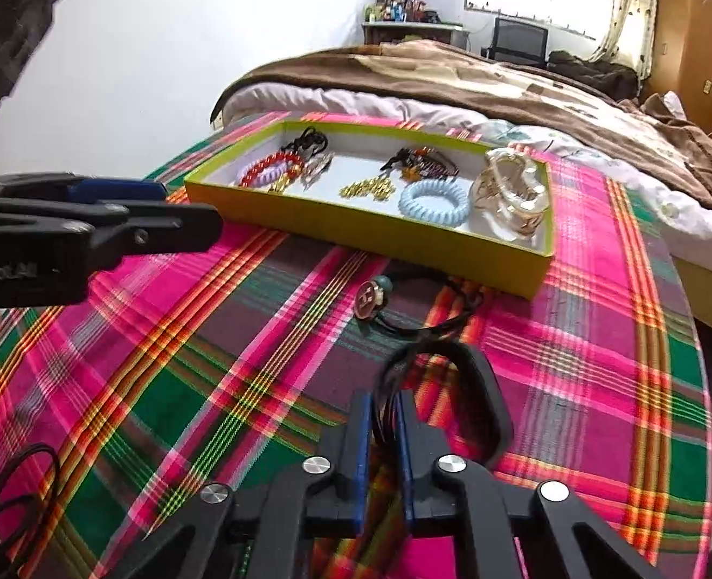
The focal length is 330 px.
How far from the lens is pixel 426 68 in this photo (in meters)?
0.876

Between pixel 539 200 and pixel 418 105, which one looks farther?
pixel 418 105

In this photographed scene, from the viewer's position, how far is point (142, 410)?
138mm

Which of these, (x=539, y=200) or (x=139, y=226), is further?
(x=539, y=200)

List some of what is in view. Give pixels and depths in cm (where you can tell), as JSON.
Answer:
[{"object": "black hair band", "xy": [468, 380]}, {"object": "button hair tie", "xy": [377, 294]}, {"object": "tray", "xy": [359, 225], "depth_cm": 19.5}]

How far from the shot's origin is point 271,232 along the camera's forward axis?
0.768ft

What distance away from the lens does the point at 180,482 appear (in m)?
0.113

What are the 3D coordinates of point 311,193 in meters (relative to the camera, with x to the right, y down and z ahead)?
(-0.037, -0.079, 0.265)

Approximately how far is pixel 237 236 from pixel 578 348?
236 millimetres

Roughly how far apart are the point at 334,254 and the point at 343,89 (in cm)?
69.6

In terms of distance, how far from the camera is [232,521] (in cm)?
5.8

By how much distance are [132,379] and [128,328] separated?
4.3cm

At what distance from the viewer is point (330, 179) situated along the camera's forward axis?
280mm

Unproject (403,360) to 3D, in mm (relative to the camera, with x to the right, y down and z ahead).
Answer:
(22, 33, 152)

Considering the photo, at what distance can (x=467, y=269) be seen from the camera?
183 mm

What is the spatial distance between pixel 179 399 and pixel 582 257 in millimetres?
276

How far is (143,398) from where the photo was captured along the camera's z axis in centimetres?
14.2

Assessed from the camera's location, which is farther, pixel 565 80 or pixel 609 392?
pixel 565 80
